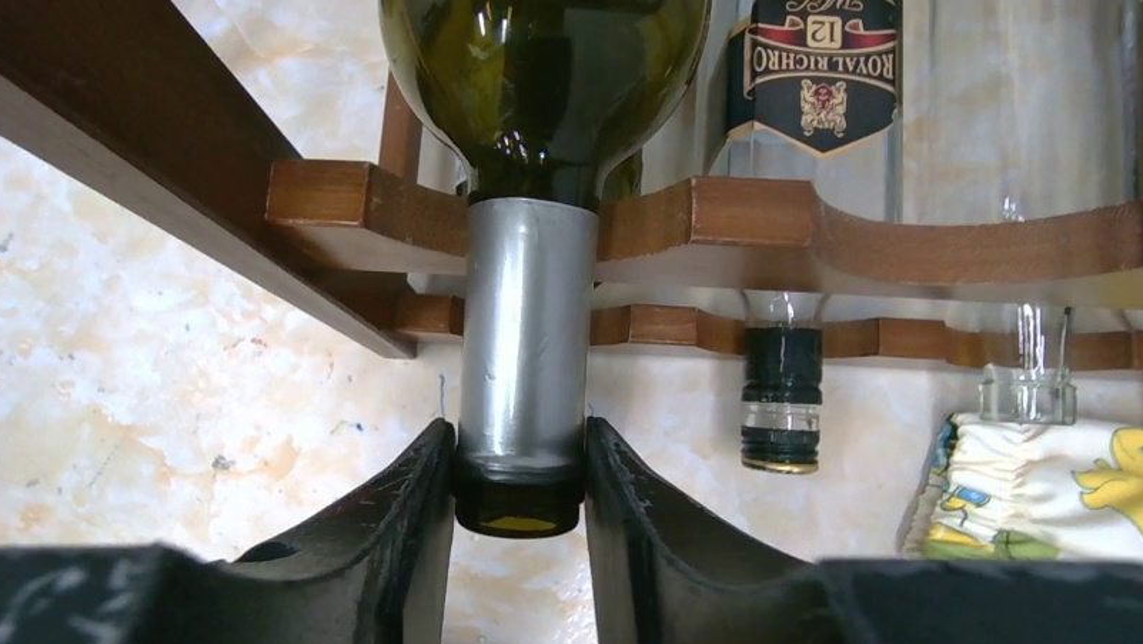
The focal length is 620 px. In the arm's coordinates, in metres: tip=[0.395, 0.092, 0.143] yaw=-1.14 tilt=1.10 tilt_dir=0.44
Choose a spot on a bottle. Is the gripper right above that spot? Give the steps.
Bottle: at (545, 82)
Spot straight below the gripper: (523, 432)
Offset right in the image ≈ 0.005 m
Offset up in the image ≈ 0.065 m
Image right, in the arm's axes = (cos(yaw), sin(yaw)) = (cos(-1.14), sin(-1.14)) = (0.418, -0.909)
Image up, in the arm's axes = (-sin(yaw), cos(yaw)) = (0.909, 0.418)
Move = offset right · image right + offset up · image up = 0.005 · (0.418, -0.909) + 0.065 · (0.909, 0.418) = (0.061, 0.023) m
New position = tip + move = (0.395, 0.092) + (0.061, 0.023) = (0.456, 0.115) m
Length of the move = √(0.061² + 0.023²) = 0.065 m
Lined up (within 0.02 m)? 0.065 ≥ 0.02, so no
